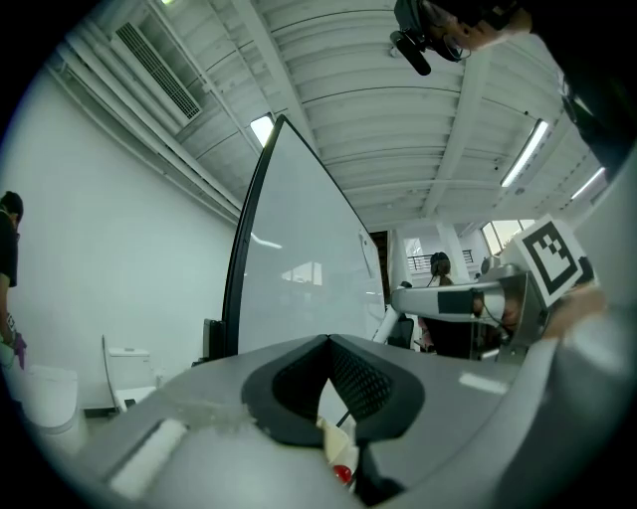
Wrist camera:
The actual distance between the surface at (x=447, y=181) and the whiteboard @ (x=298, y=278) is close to 2.32 meters.
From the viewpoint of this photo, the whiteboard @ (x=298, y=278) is 0.30 meters away.
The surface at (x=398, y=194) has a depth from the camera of 2.14 meters.
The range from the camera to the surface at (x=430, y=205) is 2.11 meters.
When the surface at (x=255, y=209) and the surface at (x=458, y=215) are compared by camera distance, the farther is the surface at (x=458, y=215).
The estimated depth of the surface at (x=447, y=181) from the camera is 1.50 meters.
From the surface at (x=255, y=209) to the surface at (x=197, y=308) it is 2.09 meters.
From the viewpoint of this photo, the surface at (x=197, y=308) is 1.53 meters away.
